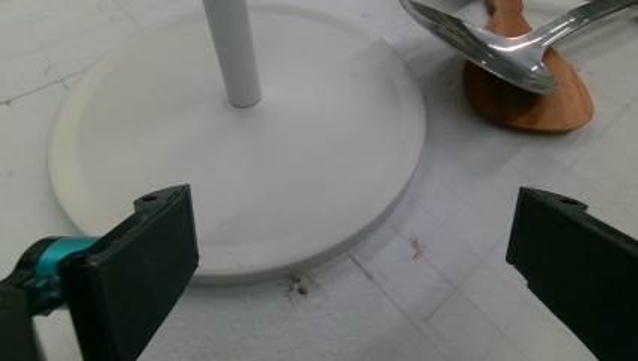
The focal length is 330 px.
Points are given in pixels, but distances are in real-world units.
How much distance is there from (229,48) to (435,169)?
0.402ft

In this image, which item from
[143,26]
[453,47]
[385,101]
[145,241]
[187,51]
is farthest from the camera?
[143,26]

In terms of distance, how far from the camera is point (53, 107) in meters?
0.200

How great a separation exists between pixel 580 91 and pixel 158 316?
0.820 feet

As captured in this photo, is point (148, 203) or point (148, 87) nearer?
point (148, 203)

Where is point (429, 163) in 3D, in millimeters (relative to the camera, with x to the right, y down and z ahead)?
(61, -9, 180)

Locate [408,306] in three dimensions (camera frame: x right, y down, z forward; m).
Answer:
(0.038, 0.054, 0.139)

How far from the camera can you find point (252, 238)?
0.467 feet

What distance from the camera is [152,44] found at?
217 mm

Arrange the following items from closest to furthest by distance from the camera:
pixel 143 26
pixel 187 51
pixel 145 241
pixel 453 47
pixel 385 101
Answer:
pixel 145 241
pixel 453 47
pixel 385 101
pixel 187 51
pixel 143 26

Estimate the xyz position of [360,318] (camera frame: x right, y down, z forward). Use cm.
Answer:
(1.7, 5.8, 13.6)

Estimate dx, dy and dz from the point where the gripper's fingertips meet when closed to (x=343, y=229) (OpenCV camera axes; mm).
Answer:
(1, 15, 32)

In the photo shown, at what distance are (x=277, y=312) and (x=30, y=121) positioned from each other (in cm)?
18.8

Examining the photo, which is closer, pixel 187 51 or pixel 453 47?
pixel 453 47

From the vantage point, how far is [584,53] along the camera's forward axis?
0.235 m

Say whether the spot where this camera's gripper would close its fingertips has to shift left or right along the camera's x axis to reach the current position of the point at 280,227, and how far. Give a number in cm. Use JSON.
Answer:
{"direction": "left", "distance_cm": 2.7}

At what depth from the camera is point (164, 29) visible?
22.7cm

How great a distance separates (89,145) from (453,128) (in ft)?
0.663

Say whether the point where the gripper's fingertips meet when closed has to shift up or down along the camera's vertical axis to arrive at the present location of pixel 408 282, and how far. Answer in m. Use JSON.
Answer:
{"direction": "down", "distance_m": 0.038}

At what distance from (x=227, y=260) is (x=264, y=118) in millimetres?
82

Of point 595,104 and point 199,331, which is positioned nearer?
point 199,331

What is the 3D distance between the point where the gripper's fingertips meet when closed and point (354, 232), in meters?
0.036

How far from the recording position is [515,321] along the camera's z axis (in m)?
0.136

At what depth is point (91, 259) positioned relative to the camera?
0.054 m

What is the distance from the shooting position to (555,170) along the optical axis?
0.584 ft

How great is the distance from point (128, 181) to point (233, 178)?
0.166ft

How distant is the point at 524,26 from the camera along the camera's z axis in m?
0.241
